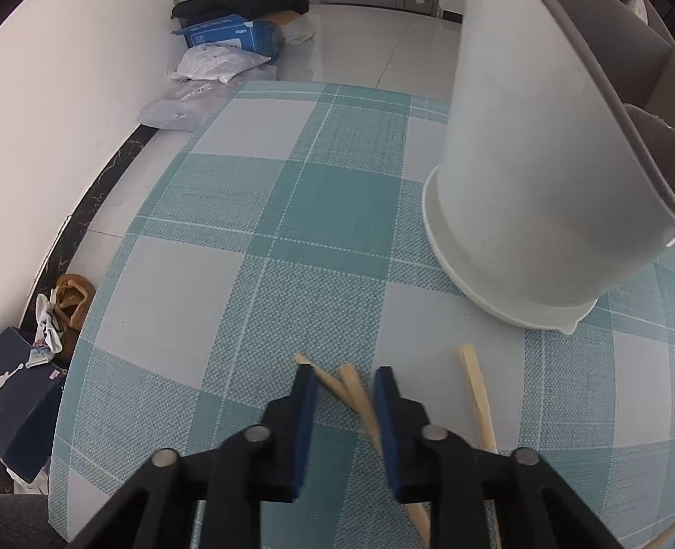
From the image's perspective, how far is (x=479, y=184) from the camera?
0.314 ft

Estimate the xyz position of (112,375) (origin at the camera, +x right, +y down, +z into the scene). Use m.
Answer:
(-0.118, 0.050, 0.122)

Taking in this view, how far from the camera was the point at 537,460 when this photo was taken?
0.187 ft

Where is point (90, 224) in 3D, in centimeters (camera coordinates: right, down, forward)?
(-77.4, -17.7, 72.9)

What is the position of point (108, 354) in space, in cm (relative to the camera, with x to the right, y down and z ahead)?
(-12.4, 4.0, 12.7)

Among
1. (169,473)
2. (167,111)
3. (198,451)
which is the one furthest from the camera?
(167,111)

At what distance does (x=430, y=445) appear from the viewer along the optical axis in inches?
2.72

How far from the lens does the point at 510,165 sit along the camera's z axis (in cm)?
7.7

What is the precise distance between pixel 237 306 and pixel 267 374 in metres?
0.037

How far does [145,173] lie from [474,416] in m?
1.041

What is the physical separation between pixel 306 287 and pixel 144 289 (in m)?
0.092

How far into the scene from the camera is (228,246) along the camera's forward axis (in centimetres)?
15.7

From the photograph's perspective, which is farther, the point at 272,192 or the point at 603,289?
the point at 272,192

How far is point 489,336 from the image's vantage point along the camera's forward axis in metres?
0.133

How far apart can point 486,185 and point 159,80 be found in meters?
1.216

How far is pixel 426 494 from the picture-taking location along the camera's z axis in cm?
6.0

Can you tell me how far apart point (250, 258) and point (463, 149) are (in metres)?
0.112

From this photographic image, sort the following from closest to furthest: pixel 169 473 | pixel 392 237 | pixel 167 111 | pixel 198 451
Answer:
pixel 169 473 < pixel 198 451 < pixel 392 237 < pixel 167 111

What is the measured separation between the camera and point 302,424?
83 mm

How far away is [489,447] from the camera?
0.107 m

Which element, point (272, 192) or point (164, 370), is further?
point (272, 192)

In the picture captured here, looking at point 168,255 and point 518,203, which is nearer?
point 518,203

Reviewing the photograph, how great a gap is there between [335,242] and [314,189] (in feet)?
0.130
